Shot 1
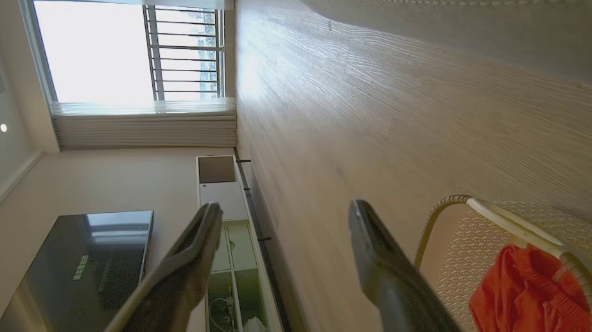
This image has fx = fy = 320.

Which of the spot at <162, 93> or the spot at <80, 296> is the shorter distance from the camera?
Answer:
It's the spot at <80, 296>.
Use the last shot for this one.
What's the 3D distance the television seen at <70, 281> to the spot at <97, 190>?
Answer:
The distance is about 3.7 ft.
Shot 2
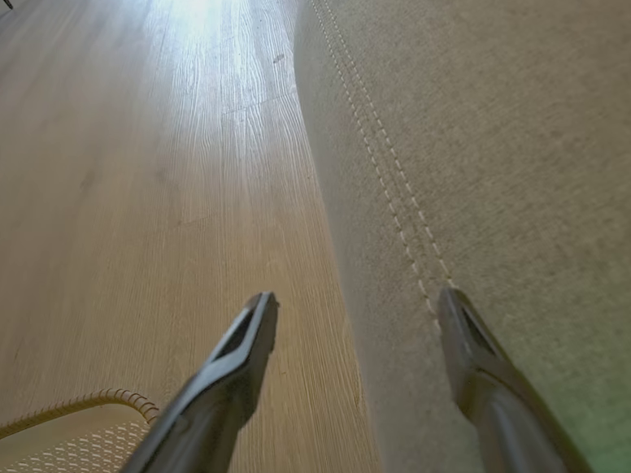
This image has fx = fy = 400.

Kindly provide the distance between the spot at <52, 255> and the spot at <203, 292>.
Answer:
My estimate is 1.1 ft.
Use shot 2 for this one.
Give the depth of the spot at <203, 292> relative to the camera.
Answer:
Looks like 1.9 ft.
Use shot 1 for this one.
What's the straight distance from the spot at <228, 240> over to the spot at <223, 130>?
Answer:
Around 6.3 ft, point to point.
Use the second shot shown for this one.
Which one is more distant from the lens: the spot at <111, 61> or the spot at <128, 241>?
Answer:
The spot at <111, 61> is farther.
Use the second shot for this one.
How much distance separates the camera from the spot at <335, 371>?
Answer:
I'd estimate 1.5 ft.
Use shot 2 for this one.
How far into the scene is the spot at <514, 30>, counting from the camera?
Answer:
Approximately 0.4 ft.
